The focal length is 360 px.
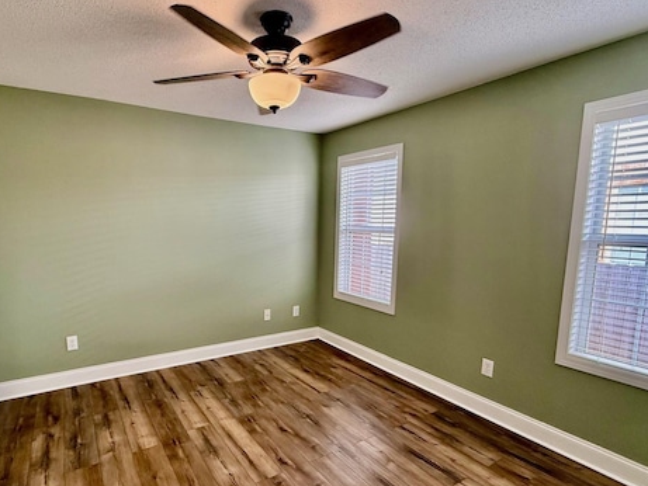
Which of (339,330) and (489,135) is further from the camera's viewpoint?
(339,330)

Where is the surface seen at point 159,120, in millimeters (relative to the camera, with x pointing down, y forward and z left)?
(-1113, 3145, 1521)

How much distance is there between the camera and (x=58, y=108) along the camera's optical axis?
2.65 metres

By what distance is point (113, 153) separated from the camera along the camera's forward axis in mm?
2904

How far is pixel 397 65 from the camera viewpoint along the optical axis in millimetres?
2451

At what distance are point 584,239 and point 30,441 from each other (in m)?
3.68

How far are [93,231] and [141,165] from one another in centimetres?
72

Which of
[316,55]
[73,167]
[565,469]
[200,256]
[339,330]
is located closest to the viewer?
[316,55]

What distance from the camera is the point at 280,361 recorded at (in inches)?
141

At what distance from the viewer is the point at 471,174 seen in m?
2.94

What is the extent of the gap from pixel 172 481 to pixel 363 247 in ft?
8.77

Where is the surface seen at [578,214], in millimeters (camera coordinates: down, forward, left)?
(-155, 2383, -1473)

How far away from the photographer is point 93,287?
9.27 ft

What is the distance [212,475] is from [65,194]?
7.96 ft

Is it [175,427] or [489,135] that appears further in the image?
[489,135]

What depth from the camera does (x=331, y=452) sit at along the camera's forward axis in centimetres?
220

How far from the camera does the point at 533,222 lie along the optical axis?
8.49 feet

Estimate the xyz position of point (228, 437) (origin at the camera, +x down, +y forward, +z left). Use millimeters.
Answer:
(1313, 2242, 654)

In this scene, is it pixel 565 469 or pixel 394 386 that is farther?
pixel 394 386

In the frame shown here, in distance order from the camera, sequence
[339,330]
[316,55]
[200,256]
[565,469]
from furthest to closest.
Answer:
[339,330] > [200,256] > [565,469] > [316,55]

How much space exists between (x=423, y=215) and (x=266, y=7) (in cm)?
206

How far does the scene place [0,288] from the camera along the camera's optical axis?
243 centimetres

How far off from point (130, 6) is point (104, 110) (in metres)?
1.54
